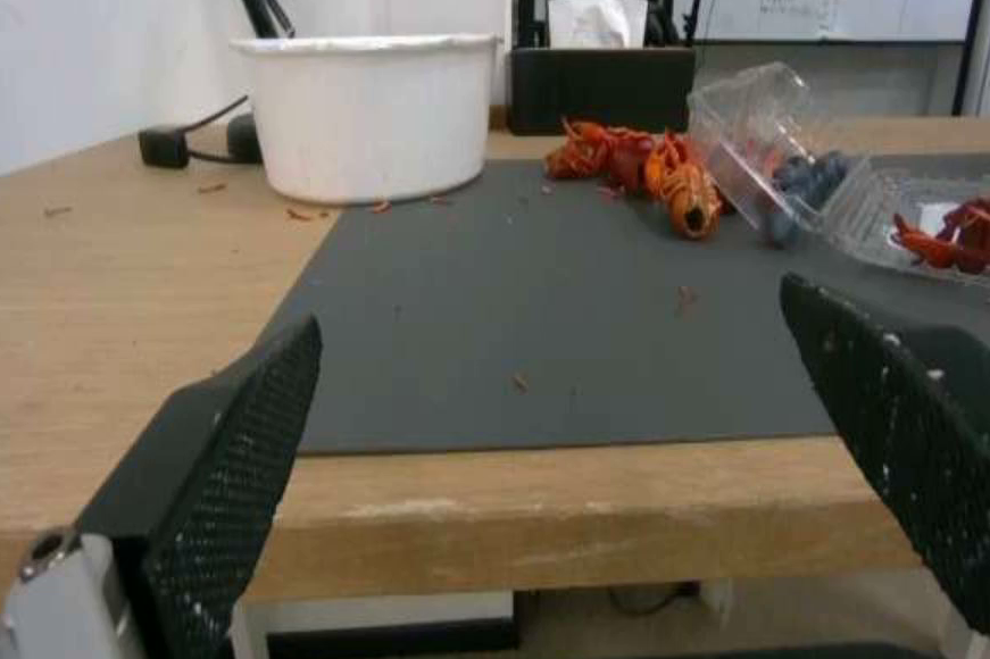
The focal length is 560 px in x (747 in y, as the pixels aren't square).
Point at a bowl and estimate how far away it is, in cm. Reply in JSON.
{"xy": [366, 114], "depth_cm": 39.1}
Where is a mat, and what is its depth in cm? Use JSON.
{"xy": [501, 305], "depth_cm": 27.3}
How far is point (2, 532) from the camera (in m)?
0.160
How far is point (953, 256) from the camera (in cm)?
29.1
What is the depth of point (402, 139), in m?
0.407
